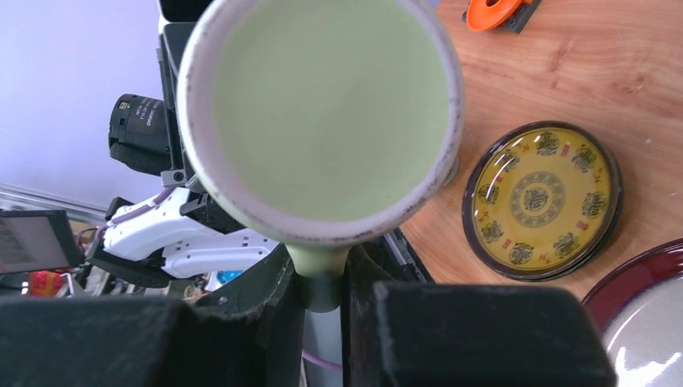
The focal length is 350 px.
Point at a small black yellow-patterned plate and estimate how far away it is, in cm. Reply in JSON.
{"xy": [541, 201], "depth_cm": 32.2}
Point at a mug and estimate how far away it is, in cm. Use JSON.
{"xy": [320, 114], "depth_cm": 7.4}
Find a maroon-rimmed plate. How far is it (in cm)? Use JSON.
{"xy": [634, 300], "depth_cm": 21.7}
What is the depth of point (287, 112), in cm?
7.3
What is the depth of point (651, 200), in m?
0.26
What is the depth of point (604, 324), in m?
0.23
